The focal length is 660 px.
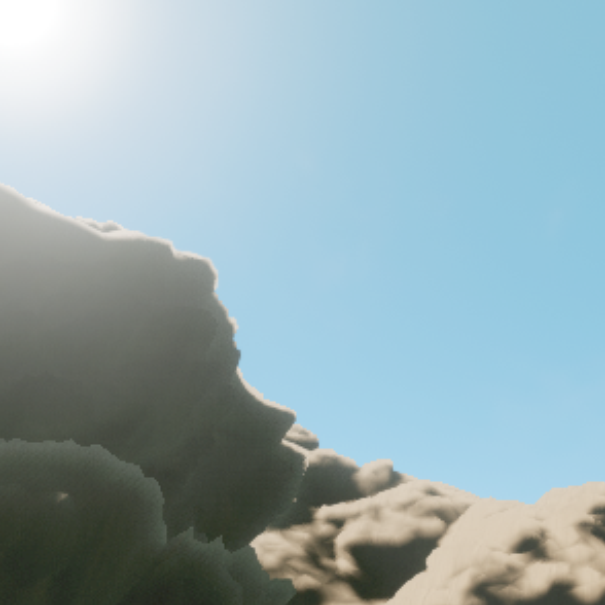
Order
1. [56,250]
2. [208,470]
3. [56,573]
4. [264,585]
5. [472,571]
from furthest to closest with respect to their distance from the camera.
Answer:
[472,571] > [208,470] > [56,250] > [264,585] > [56,573]

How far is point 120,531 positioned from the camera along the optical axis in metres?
16.3

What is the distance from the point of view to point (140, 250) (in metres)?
40.7

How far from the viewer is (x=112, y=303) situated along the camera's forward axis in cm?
3533

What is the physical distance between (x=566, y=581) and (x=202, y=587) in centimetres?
6728

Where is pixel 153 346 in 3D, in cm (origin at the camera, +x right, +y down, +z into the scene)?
(-856, 267, 3800)

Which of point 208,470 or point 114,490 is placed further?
point 208,470

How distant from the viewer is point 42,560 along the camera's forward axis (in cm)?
1381

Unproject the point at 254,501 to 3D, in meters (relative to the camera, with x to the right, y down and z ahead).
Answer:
(-3.76, 15.72, 51.39)

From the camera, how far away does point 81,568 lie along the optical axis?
48.4 feet

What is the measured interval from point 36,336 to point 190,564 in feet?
60.8

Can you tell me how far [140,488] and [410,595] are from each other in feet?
222

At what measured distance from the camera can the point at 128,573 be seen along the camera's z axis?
54.9 feet

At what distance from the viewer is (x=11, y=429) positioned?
97.9ft

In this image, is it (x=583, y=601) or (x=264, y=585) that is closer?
(x=264, y=585)

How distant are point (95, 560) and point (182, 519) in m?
24.7

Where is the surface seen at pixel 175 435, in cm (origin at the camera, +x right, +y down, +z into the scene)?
(-785, 839, 4098)

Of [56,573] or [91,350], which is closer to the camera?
[56,573]

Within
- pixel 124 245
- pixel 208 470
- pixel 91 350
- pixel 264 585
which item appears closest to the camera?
pixel 264 585

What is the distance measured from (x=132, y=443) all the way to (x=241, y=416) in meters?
12.0

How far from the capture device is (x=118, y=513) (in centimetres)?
1625

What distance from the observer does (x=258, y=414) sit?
50949mm

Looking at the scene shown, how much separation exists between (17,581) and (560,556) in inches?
2968
